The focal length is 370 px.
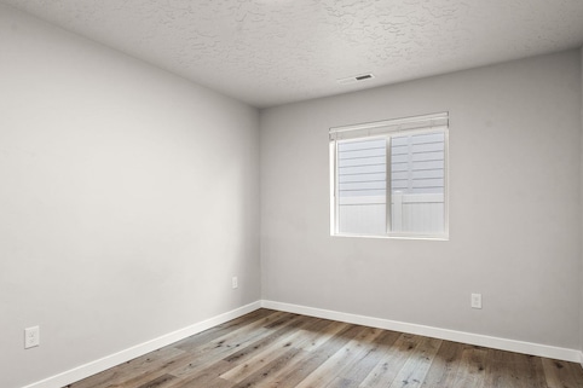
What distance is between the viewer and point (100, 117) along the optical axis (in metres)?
2.73

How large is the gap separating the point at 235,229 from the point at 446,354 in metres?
2.33

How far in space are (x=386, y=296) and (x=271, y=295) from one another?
1.38 m

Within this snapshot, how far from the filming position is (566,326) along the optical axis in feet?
9.58

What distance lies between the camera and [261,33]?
8.66 feet

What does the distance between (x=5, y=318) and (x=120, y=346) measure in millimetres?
871

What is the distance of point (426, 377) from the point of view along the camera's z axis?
260cm

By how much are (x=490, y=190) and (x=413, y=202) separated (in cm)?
67

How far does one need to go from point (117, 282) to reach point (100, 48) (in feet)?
5.73

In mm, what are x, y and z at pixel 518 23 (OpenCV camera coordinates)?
(1481, -1112, 2566)

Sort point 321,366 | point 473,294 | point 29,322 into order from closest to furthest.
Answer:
point 29,322 → point 321,366 → point 473,294

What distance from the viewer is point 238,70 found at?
10.9 feet

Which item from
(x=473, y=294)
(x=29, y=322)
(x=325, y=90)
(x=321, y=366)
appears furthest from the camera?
(x=325, y=90)

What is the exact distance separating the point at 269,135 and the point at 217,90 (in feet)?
2.85

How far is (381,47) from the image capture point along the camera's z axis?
2.90 m

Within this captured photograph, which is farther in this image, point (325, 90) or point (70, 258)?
point (325, 90)

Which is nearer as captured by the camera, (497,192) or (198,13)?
(198,13)

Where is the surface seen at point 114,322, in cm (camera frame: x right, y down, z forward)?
(-135, 98, 275)

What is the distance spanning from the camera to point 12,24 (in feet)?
7.39

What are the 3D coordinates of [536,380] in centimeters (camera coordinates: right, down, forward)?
(167, 127, 256)

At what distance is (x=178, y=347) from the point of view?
10.2ft

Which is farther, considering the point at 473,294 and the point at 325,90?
the point at 325,90

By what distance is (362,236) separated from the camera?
12.6 ft
